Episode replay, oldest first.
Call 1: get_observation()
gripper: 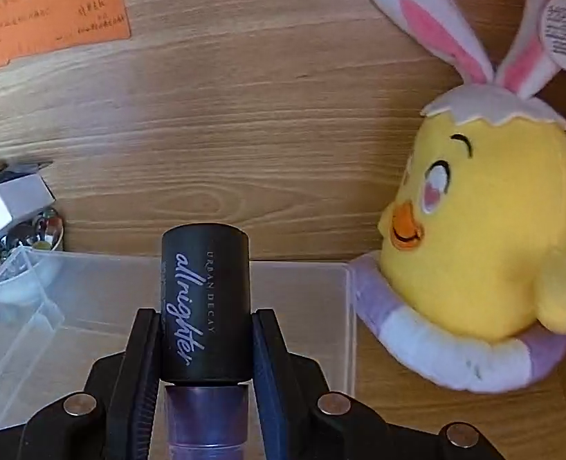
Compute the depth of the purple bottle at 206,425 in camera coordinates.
roughly 100mm

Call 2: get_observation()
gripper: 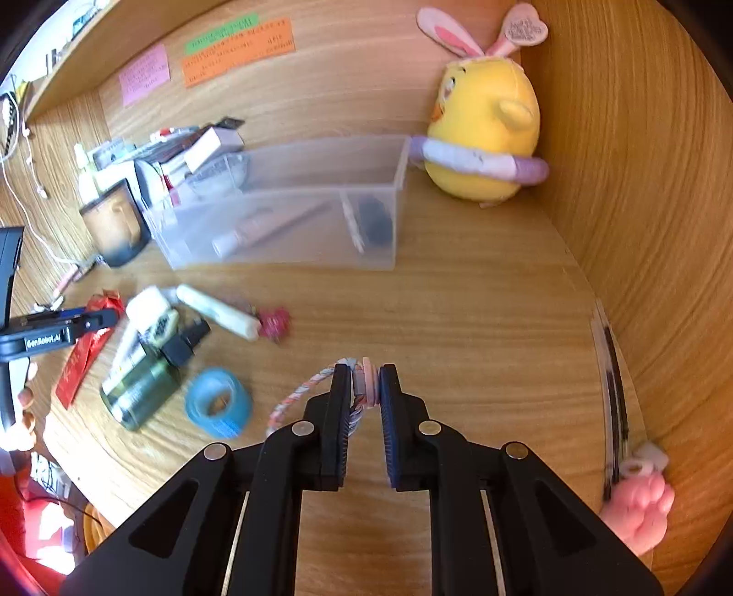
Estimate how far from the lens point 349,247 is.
roughly 220mm

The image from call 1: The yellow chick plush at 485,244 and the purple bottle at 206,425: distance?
roughly 164mm

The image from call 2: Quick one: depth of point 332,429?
roughly 75mm

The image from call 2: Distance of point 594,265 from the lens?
roughly 182mm

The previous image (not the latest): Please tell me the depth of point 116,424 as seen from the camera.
roughly 69mm

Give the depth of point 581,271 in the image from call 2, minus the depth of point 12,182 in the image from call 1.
-114mm

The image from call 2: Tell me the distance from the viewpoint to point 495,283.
roughly 206mm

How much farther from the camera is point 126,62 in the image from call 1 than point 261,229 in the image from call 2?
80mm

